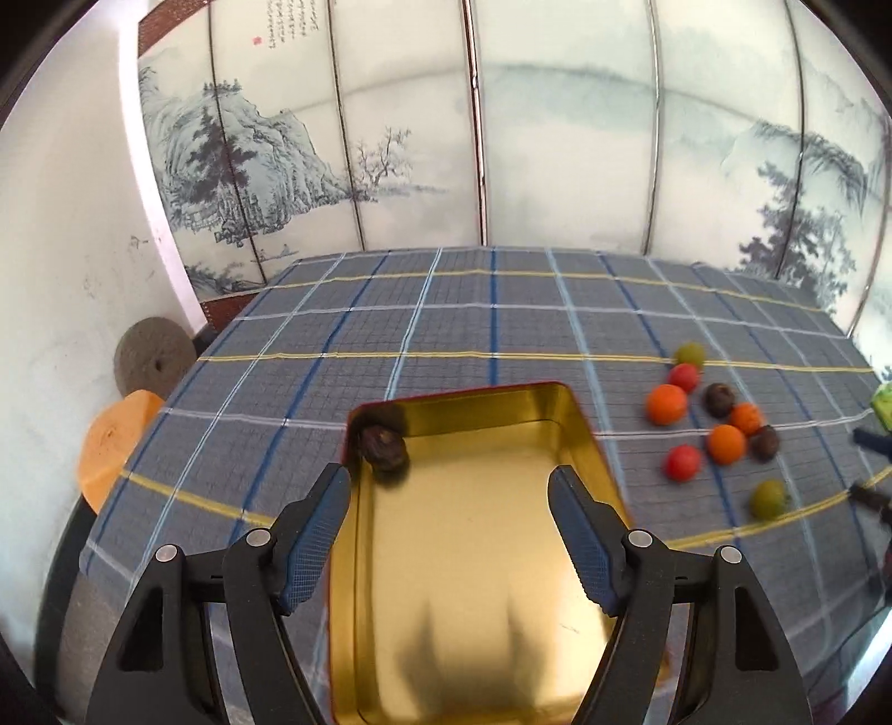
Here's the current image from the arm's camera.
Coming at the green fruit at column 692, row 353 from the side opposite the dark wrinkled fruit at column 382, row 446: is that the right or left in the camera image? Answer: Right.
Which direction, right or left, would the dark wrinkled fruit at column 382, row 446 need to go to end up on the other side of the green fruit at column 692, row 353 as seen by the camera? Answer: Right.
